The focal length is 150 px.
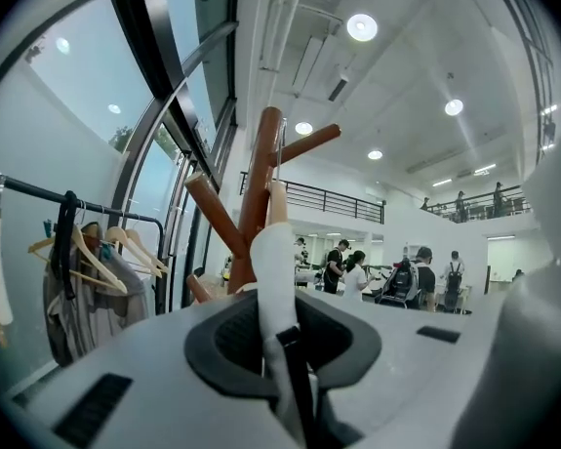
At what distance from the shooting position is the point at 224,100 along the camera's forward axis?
91.01 inches

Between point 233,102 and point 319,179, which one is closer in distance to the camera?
point 233,102

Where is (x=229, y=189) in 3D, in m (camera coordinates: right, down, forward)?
(-1.223, -0.832, 3.376)

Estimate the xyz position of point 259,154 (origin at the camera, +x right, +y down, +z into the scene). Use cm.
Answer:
(-2.6, -8.5, 16.7)

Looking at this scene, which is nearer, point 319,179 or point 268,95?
point 268,95

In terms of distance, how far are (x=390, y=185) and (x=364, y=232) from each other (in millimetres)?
2979

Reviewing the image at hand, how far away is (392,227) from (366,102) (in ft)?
16.140

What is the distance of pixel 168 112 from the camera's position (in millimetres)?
866

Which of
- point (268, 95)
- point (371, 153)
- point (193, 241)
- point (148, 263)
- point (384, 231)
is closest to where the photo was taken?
point (148, 263)

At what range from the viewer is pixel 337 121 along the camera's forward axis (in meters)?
3.921

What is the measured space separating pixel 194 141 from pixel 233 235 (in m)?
1.926

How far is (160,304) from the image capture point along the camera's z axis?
0.747 meters

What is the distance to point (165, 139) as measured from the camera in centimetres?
100.1

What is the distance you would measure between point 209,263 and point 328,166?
5.182m

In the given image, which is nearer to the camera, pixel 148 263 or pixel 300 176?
pixel 148 263

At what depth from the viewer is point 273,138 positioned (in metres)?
0.170

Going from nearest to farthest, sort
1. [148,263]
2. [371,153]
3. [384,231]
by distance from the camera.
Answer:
[148,263], [371,153], [384,231]

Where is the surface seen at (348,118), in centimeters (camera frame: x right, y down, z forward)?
(215.6, -329.9, 374.0)

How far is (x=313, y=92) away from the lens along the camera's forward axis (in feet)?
9.658

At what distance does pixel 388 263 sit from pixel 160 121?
22.973 feet

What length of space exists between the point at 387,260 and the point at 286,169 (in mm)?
5228

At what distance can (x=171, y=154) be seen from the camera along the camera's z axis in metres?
1.178

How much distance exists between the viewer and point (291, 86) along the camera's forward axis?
2.947 m
